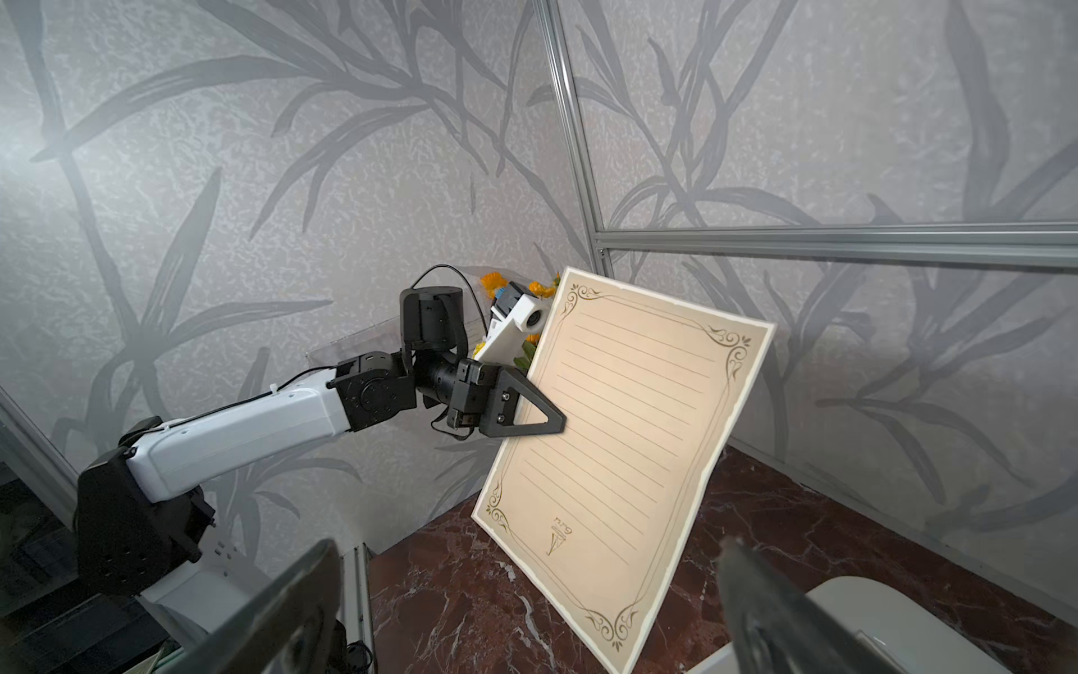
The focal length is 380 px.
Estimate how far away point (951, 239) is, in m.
0.380
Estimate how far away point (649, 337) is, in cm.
30.9
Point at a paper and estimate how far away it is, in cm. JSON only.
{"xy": [645, 366], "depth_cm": 30.8}
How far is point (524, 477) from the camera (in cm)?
36.2
